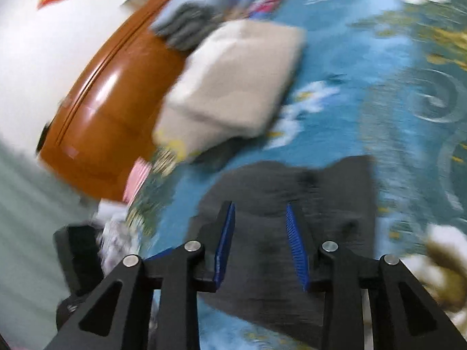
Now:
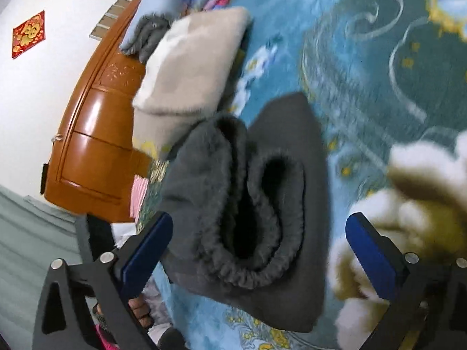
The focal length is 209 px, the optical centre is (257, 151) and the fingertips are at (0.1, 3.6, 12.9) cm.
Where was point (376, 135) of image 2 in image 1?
[421, 212]
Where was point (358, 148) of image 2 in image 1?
[406, 218]
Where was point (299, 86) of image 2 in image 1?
[359, 143]
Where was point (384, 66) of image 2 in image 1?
[438, 153]
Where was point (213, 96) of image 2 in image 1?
[261, 117]
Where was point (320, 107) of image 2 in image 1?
[376, 171]
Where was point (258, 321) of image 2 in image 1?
[284, 341]
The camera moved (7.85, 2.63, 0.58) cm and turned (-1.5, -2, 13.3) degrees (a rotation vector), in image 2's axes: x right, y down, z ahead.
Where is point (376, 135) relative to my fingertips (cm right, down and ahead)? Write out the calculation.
Match in image 1: (421, 212)
Lens distortion: too large to triangulate
Depth ≈ 13.0 cm
Right of the camera ≈ 8.4 cm
Down from the camera ≈ -1.1 cm
Offset = (right, down, depth) - fingertips = (8.4, -1.1, 13.0) - (0.1, 3.6, 12.9) = (8.3, -4.7, 0.1) cm
Would closing now pinch that exact spot? no
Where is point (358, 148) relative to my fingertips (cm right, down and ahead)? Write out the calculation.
Match in image 1: (406, 218)
Lens distortion: too large to triangulate
Depth ≈ 13.9 cm
Right of the camera ≈ 7.4 cm
Down from the camera ≈ -0.2 cm
Offset = (right, down, depth) - fingertips = (7.4, -0.2, 13.9) - (0.1, 3.6, 12.9) = (7.3, -3.8, 1.0) cm
Would closing now pinch that exact spot? no
